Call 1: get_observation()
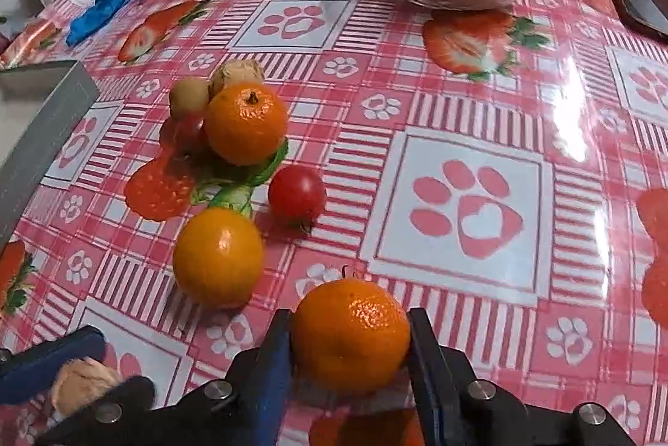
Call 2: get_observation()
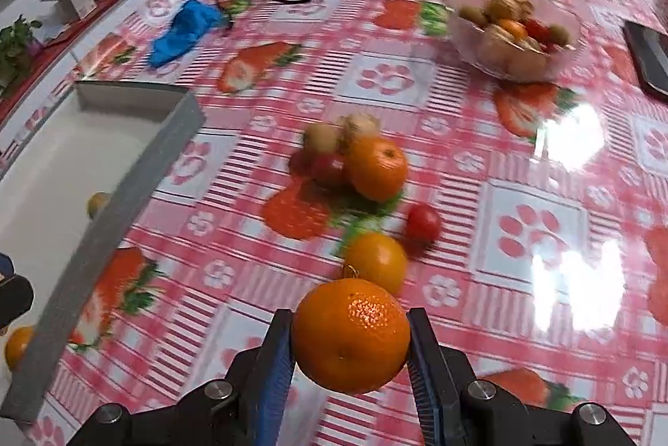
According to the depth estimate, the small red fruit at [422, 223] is 197 millimetres from the camera.
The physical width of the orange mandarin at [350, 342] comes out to 33 millimetres.
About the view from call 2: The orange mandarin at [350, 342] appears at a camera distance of 95 millimetres.
